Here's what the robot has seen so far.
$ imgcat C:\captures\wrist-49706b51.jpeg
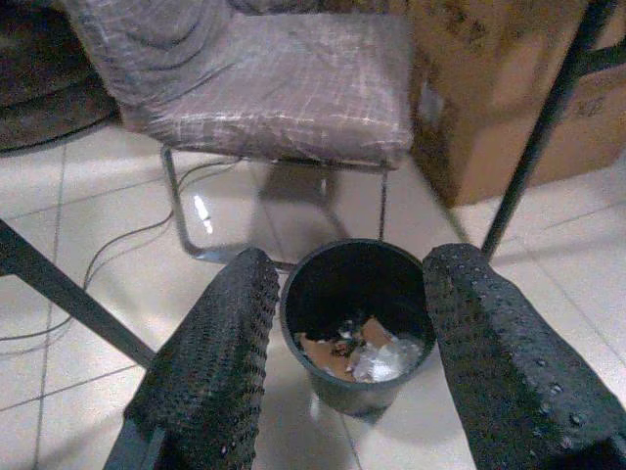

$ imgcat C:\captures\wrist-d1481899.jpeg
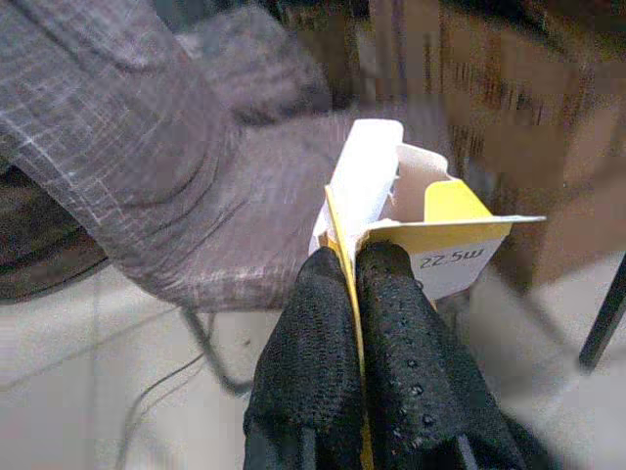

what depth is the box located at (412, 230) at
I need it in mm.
93 mm
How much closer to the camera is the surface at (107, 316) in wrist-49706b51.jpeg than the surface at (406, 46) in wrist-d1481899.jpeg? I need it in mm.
359 mm
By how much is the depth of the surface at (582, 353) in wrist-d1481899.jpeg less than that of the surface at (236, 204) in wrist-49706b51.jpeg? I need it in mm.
338 mm
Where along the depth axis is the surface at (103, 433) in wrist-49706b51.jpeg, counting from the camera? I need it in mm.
720 mm
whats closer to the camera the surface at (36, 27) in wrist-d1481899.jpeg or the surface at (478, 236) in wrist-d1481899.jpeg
the surface at (478, 236) in wrist-d1481899.jpeg
